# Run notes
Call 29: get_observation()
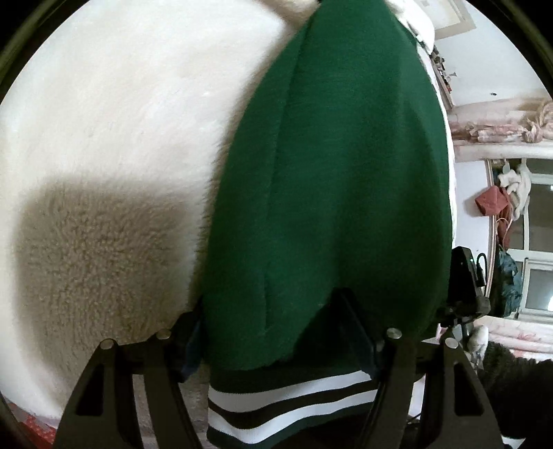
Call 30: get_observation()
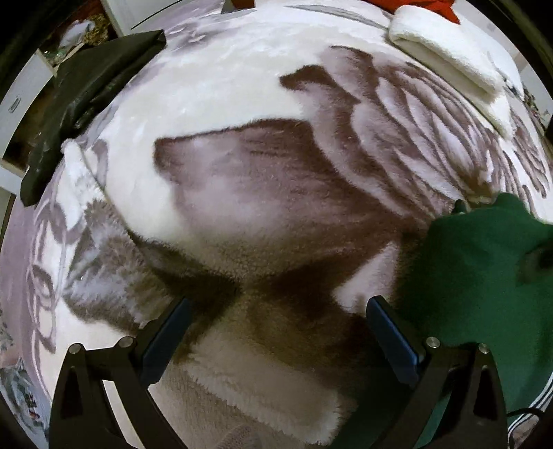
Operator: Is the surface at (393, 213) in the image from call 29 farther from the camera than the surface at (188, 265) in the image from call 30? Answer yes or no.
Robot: Yes.
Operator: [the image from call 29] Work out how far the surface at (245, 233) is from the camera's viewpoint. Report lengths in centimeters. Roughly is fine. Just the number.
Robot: 11
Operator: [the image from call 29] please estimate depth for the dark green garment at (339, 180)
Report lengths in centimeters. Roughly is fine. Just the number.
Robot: 13
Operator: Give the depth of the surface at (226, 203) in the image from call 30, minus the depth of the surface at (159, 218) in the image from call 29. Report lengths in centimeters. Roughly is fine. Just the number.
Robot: 3
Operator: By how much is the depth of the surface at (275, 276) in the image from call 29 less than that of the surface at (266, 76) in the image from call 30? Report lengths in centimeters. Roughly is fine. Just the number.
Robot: 5
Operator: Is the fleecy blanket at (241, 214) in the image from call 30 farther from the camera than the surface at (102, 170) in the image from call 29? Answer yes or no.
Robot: Yes.
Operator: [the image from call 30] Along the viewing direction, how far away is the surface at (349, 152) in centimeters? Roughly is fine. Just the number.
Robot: 14
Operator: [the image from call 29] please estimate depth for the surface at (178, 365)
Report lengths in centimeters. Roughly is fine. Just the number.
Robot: 7
